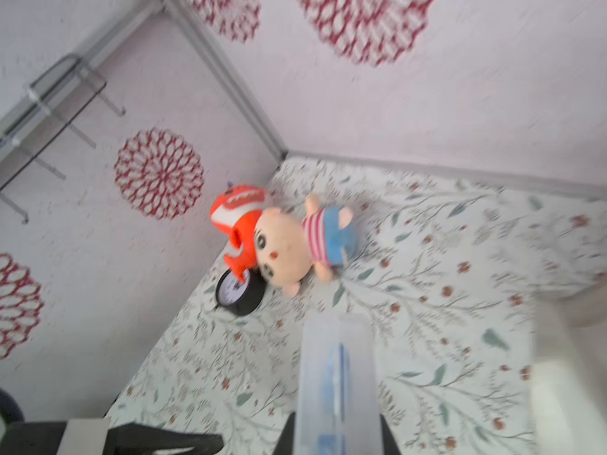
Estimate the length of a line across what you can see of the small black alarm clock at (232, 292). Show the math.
Actual size ≈ 9.5 cm
Edges: (215, 294), (264, 291)
Size in pixels = √((264 − 215)² + (294 − 291)²) = 49 px
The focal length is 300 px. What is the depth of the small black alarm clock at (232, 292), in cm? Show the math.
Depth = focal length × actual size ÷ size in pixels = 300 × 9.5 ÷ 49 = 58.2 cm
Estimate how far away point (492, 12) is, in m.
0.330
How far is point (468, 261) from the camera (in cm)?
42.6
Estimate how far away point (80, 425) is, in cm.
20.8
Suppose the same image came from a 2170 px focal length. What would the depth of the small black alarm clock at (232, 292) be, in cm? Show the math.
Depth = focal length × actual size ÷ size in pixels = 2170 × 9.5 ÷ 49 = 420.7 cm
